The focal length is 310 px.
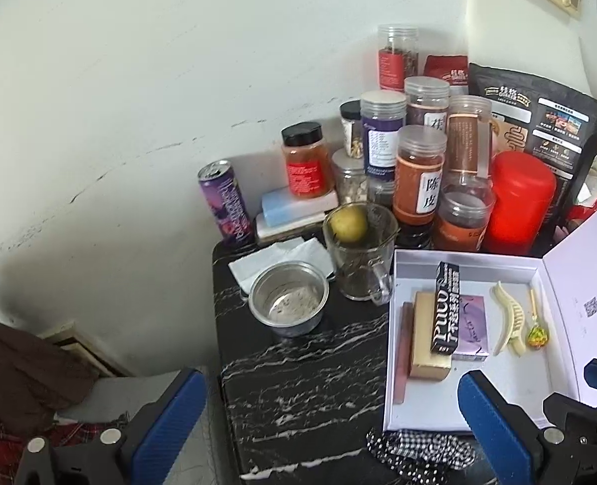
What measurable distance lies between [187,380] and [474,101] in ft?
1.309

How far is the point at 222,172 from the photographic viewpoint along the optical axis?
435 mm

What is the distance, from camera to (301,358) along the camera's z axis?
0.358m

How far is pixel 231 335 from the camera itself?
400 mm

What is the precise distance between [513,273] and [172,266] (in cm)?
59.5

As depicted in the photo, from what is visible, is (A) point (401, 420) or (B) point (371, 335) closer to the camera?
(A) point (401, 420)

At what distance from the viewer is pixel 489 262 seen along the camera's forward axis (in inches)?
13.97

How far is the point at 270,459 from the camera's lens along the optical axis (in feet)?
0.892

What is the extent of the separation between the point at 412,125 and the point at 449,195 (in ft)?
0.339

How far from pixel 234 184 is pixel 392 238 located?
25.1 cm

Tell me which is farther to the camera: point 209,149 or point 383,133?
point 209,149

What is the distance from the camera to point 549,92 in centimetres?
30.1

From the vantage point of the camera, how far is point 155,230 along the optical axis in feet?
1.684

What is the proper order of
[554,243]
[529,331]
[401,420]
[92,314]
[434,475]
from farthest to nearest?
[92,314] > [554,243] > [529,331] > [401,420] > [434,475]

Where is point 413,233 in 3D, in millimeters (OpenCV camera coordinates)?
(147, -13, 375)

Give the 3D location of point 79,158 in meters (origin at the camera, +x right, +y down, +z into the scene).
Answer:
(-0.355, -0.146, 0.390)

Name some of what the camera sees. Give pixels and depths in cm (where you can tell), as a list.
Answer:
- white box [510,393]
- black marble table [311,393]: 32.3 cm
- tan box [428,338]: 30.1 cm
- red canister [520,201]: 32.8 cm
- steel bowl [289,298]: 42.0 cm
- pear [348,225]: 44.1 cm

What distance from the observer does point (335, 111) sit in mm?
448
